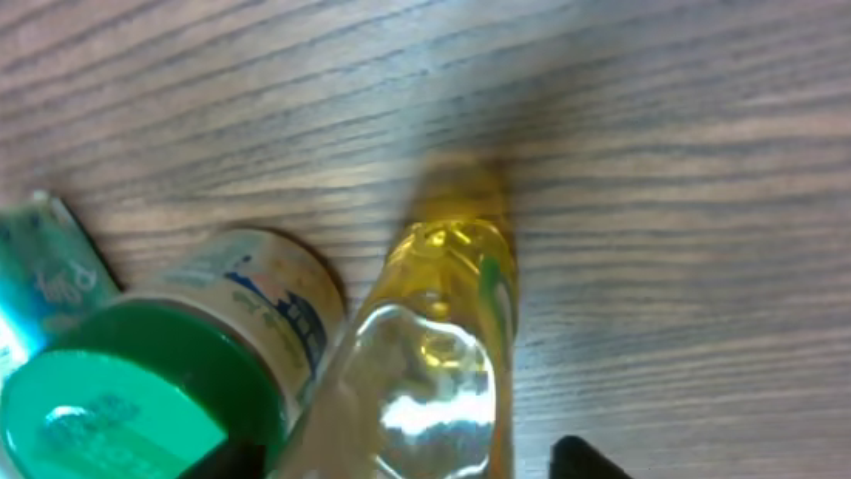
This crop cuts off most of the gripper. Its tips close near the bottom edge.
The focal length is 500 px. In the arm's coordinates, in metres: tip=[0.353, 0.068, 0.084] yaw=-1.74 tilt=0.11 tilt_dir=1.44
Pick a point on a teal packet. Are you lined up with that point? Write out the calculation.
Teal packet: pixel (22, 280)
Where the gripper would land: (452, 266)
Error right in the image ≈ -0.138 m
Error up in the image ≈ 0.002 m
Image right, in the arm's axes = (cos(yaw), sin(yaw)) = (cos(-1.74), sin(-1.74)) = (-0.168, -0.986)
Image up, in the arm's axes = (-sin(yaw), cos(yaw)) = (0.986, -0.168)
Move = error right × image right + error up × image up = -0.138 × (-0.168, -0.986) + 0.002 × (0.986, -0.168) = (0.025, 0.136) m
New position = tip + move = (0.353, 0.068) + (0.025, 0.136) = (0.378, 0.204) m
Distance to move = √(0.025² + 0.136²) = 0.138 m
Lined up (within 0.02 m)? 0.138 ≥ 0.02, so no
